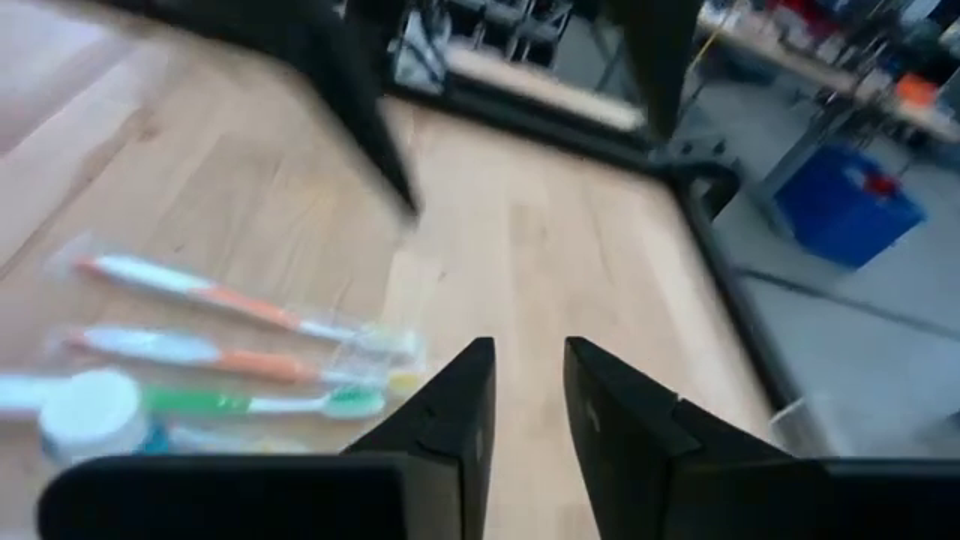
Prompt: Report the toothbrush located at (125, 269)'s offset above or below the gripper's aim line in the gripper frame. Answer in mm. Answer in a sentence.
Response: Go 33 millimetres down.

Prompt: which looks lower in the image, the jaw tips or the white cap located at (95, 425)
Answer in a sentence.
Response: In the image, the white cap located at (95, 425) appears lower than the jaw tips.

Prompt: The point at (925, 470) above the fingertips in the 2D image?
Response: No.

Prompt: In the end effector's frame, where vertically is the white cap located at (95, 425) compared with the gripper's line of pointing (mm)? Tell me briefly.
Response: 32 millimetres down in the wrist view.

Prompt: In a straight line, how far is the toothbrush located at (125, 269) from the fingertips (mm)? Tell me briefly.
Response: roughly 252 millimetres

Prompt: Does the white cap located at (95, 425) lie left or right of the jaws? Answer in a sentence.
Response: That's left.

